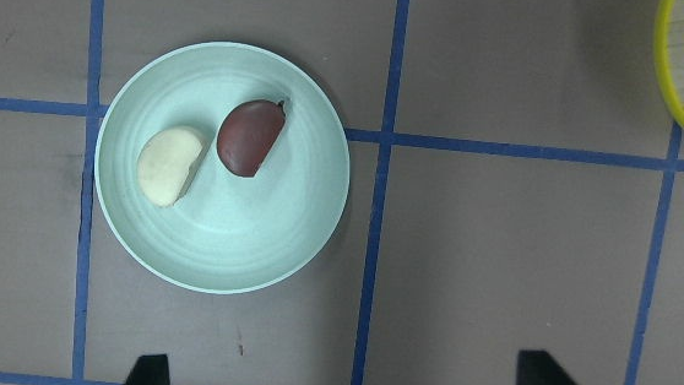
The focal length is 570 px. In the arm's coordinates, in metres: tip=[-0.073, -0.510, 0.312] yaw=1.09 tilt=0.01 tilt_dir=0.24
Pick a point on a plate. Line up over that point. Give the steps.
Plate: pixel (235, 234)
Where the gripper would land: (307, 188)
Error right in the image ≈ -0.060 m
Error up in the image ≈ -0.038 m
Image right, in the arm's axes = (cos(yaw), sin(yaw)) = (cos(1.09), sin(1.09)) = (0.462, 0.887)
Image up, in the arm's axes = (-sin(yaw), cos(yaw)) = (-0.887, 0.462)
Move = error right × image right + error up × image up = -0.060 × (0.462, 0.887) + (-0.038) × (-0.887, 0.462) = (0.006, -0.071) m
Goal = tip + move = (-0.073, -0.510) + (0.006, -0.071) = (-0.067, -0.581) m
Distance to move = √(0.006² + (-0.071)²) = 0.071 m
Lined up before moving (within 0.02 m)? 0.071 ≥ 0.02, so no
